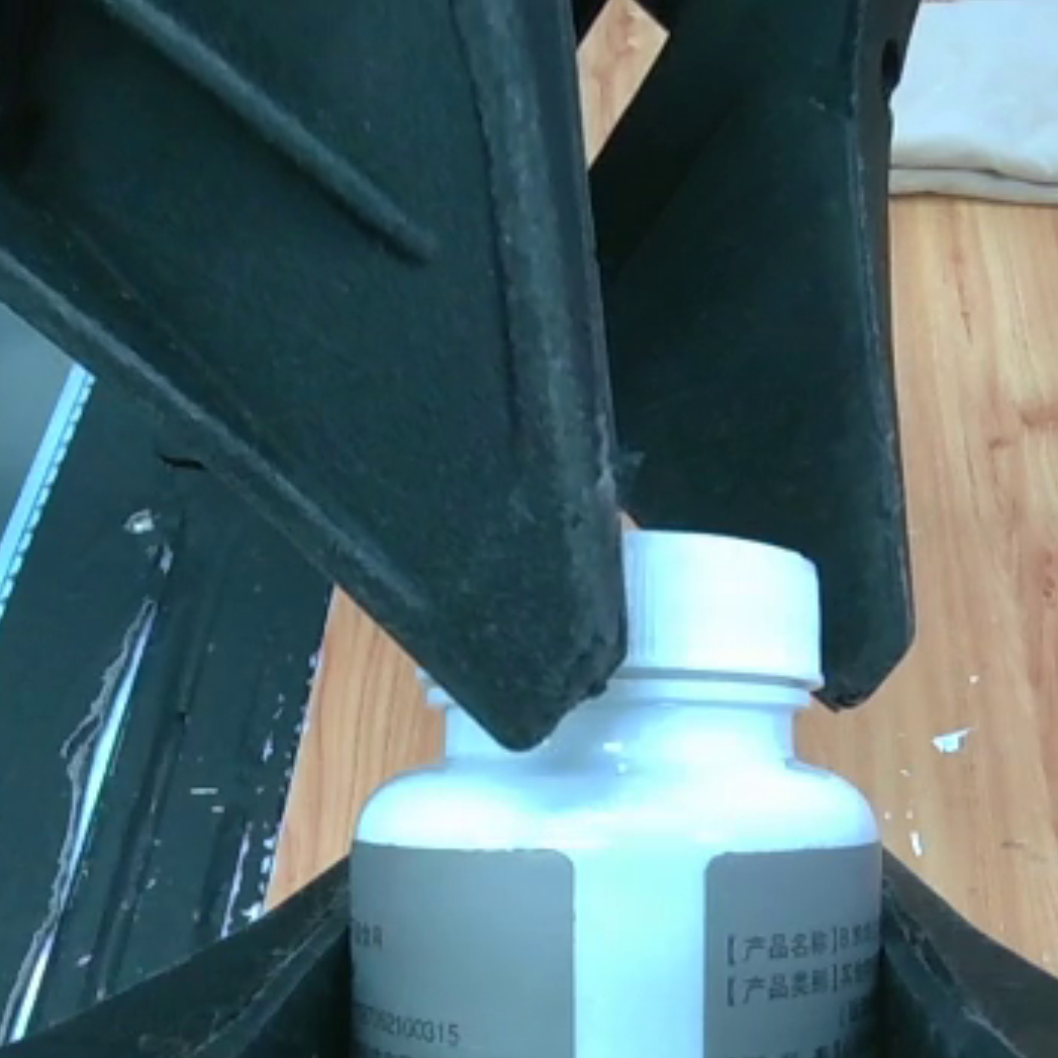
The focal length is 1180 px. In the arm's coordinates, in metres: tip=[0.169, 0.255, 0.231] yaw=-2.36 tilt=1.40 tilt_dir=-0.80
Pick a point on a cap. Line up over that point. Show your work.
Cap: pixel (719, 607)
Where the gripper would land: (628, 862)
Offset right in the image ≈ 0.007 m
Offset up in the image ≈ -0.001 m
Image right, in the arm's axes = (cos(yaw), sin(yaw)) = (cos(-2.36), sin(-2.36)) = (-0.710, -0.704)
Image up, in the arm's axes = (-sin(yaw), cos(yaw)) = (0.704, -0.710)
Move = offset right × image right + offset up × image up = 0.007 × (-0.710, -0.704) + (-0.001) × (0.704, -0.710) = (-0.006, -0.004) m
New position = tip + move = (0.169, 0.255) + (-0.006, -0.004) = (0.163, 0.251) m
Length of the move = √((-0.006)² + (-0.004)²) = 0.007 m
Lined up to begin with (within 0.02 m)? 0.007 < 0.02, so yes
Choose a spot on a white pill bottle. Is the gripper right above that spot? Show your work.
White pill bottle: pixel (616, 920)
Where the gripper would land: (628, 862)
Offset right in the image ≈ -0.001 m
Offset up in the image ≈ -0.027 m
Image right, in the arm's axes = (cos(yaw), sin(yaw)) = (cos(-2.36), sin(-2.36)) = (-0.710, -0.704)
Image up, in the arm's axes = (-sin(yaw), cos(yaw)) = (0.704, -0.710)
Move = offset right × image right + offset up × image up = -0.001 × (-0.710, -0.704) + (-0.027) × (0.704, -0.710) = (-0.018, 0.020) m
New position = tip + move = (0.169, 0.255) + (-0.018, 0.020) = (0.151, 0.275) m
Length of the move = √((-0.018)² + 0.020²) = 0.027 m
Lined up (within 0.02 m)? 0.027 ≥ 0.02, so no
